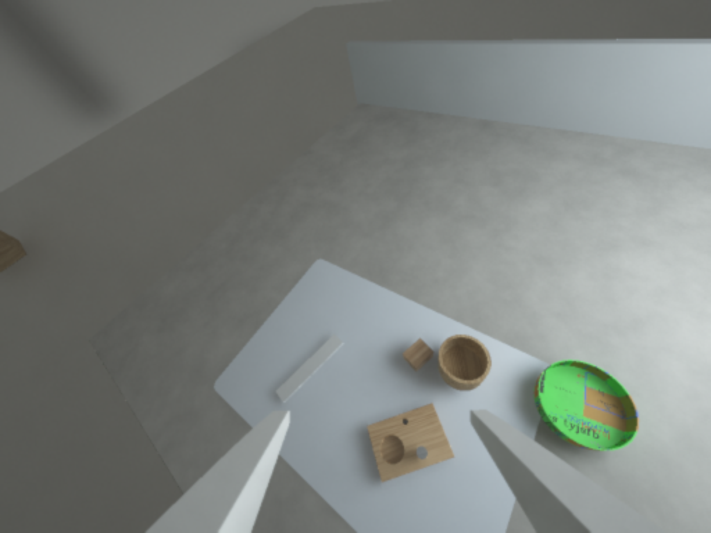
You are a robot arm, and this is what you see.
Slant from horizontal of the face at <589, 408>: 0°
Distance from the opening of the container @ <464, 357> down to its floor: 4 centimetres
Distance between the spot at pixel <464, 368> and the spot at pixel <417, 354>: 7 centimetres
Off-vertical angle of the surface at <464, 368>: 90°
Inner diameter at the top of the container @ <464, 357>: 6 centimetres
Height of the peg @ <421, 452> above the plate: 4 centimetres
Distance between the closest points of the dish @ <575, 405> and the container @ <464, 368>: 6 centimetres
